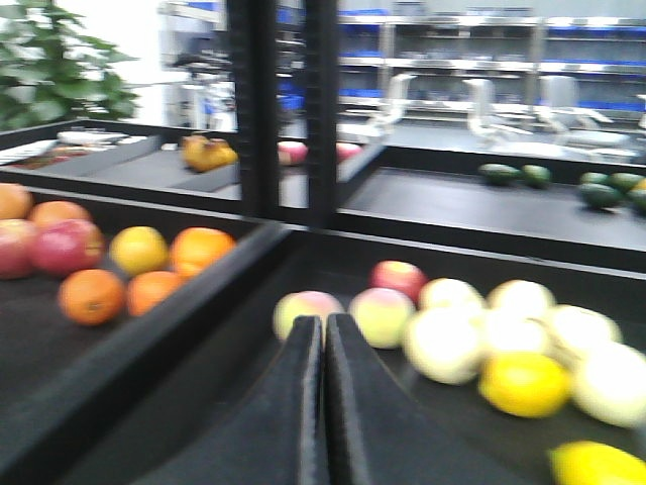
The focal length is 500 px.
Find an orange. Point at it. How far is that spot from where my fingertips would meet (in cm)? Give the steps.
Where the fingertips would meet: at (321, 351), depth ≈ 12.0 cm
Orange: at (91, 293), depth ≈ 64.8 cm
Forward = object depth − fingertip depth = 64.8 − 12.0 = 52.8 cm
Right of the fingertips ≈ -29.5 cm
Down from the fingertips ≈ 5.5 cm
Total distance = √(forward² + right² + down²) = √(52.8² + (-29.5)² + 5.5²) = 60.7 cm
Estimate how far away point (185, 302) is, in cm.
60.5
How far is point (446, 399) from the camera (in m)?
0.557
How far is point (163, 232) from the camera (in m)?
0.961
